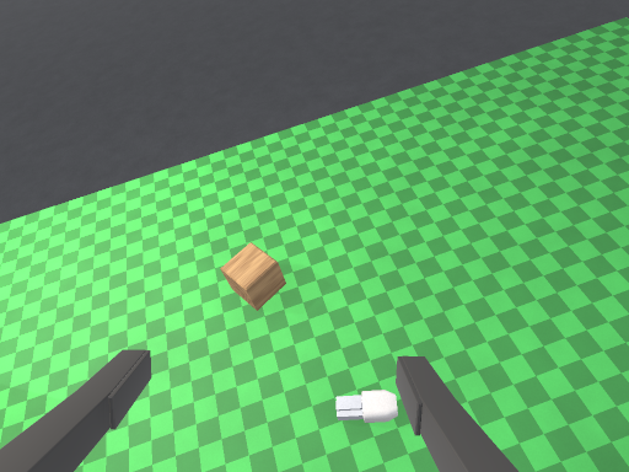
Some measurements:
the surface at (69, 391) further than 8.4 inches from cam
Yep

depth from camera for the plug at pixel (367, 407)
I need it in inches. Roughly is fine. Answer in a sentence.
The camera depth at the plug at pixel (367, 407) is 10 inches.

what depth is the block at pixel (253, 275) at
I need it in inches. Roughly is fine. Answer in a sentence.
Looking through the camera, the block at pixel (253, 275) is about 12 inches away.

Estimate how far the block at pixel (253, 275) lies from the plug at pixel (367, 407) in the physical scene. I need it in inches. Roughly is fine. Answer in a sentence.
The plug at pixel (367, 407) and the block at pixel (253, 275) are 4 inches apart.

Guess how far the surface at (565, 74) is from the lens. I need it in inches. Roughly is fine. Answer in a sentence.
As far as I can tell, the surface at (565, 74) is 17 inches from the camera.

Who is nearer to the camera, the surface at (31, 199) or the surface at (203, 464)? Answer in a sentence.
Of the surface at (31, 199) and the surface at (203, 464), the lower depth value goes to the surface at (203, 464).

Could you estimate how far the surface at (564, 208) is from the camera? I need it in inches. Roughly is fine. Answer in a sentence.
The photo places the surface at (564, 208) at a depth of 13 inches.

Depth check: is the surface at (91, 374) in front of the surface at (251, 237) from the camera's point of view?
Yep

